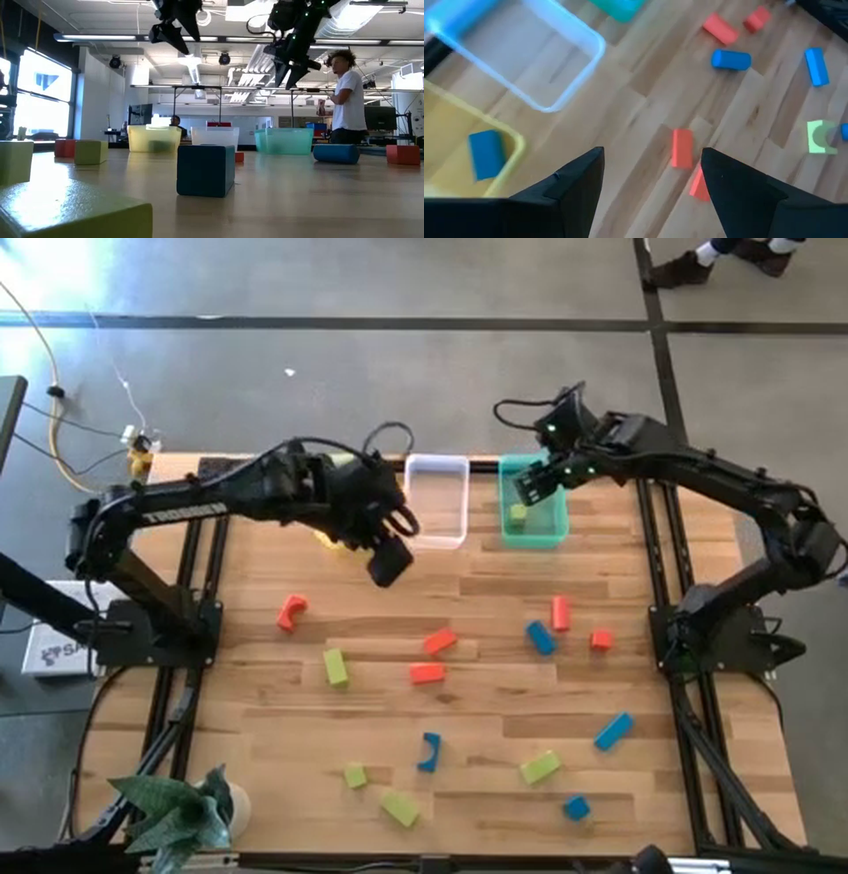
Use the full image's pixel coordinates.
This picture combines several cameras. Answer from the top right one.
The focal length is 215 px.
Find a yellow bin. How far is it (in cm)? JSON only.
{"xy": [464, 143], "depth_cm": 29.3}
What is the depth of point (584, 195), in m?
0.075
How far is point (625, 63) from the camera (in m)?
0.357
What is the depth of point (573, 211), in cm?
6.5
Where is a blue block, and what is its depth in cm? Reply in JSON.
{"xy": [487, 153], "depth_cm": 27.1}
